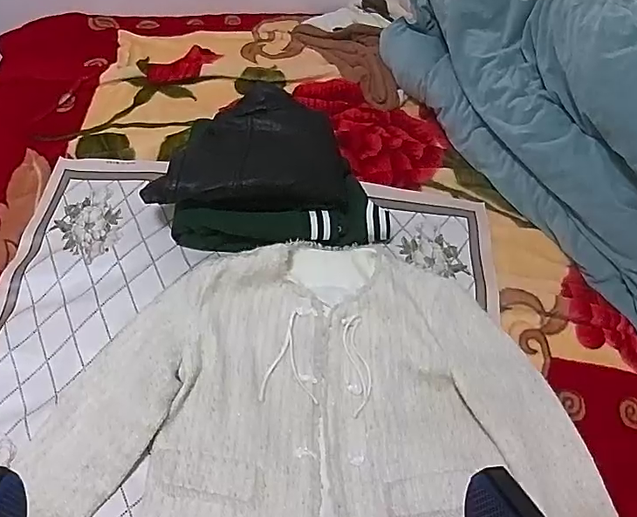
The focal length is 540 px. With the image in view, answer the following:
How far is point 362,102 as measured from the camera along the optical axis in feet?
3.861

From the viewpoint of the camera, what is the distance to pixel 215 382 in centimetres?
74.8

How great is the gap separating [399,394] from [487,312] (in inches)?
9.01

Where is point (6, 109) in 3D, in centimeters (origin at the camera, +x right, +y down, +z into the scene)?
(-70.7, -36.5, 104.9)

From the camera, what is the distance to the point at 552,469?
2.312 feet

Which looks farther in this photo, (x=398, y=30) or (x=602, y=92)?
(x=398, y=30)

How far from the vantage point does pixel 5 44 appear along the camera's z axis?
4.044ft

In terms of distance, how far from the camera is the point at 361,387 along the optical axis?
77.1 cm

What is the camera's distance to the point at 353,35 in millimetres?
1256

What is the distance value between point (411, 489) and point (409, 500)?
0.056ft

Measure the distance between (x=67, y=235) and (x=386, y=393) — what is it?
0.613 metres

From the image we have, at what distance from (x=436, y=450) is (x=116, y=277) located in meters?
0.577

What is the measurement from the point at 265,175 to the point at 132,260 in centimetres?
26.8

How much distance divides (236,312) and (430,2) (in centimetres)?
84.3

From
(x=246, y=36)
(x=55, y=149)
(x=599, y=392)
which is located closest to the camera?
(x=599, y=392)

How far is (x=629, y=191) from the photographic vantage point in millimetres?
873

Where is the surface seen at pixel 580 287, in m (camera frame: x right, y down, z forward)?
(0.507, 0.045, 0.937)

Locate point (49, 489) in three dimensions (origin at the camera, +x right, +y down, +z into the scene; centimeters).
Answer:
(-36.4, 31.5, 61.2)

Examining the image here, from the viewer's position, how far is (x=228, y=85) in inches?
46.52

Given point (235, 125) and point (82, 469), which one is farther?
point (235, 125)

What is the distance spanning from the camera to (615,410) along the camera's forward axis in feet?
2.609

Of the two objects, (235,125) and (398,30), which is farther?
(398,30)

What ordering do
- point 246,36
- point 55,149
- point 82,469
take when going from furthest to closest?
1. point 246,36
2. point 55,149
3. point 82,469
